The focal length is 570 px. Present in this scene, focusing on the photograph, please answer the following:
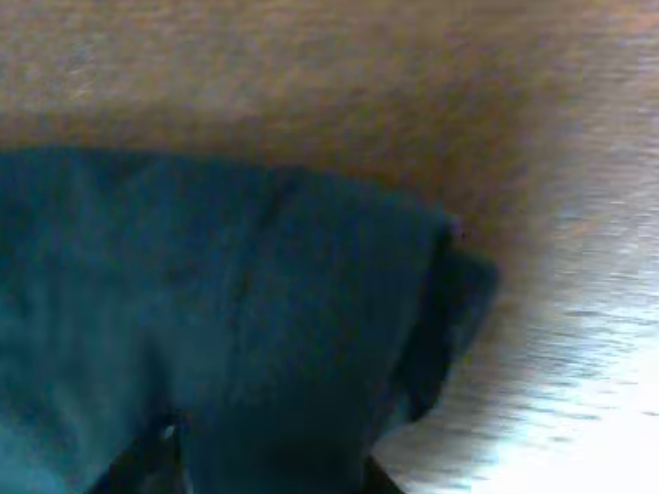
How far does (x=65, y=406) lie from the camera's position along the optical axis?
9.6 centimetres

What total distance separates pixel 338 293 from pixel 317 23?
1.58 inches

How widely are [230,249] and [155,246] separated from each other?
1.3 centimetres

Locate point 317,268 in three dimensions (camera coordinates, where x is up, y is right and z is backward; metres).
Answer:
(-0.003, -0.002, -0.085)

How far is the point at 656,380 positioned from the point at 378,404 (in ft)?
0.13

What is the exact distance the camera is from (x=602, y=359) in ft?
0.29

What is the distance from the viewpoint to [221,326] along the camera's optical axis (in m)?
0.09

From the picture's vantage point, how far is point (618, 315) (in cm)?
8.6

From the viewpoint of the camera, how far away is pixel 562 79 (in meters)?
0.08

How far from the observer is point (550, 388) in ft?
0.29

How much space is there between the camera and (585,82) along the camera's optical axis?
3.15 inches

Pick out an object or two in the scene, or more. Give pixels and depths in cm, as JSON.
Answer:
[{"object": "thick folded cloth", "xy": [42, 319], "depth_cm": 9.4}]

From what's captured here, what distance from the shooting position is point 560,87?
0.08 m

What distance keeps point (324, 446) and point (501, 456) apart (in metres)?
0.03

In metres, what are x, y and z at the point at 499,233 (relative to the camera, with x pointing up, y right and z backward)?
(0.002, 0.024, -0.086)
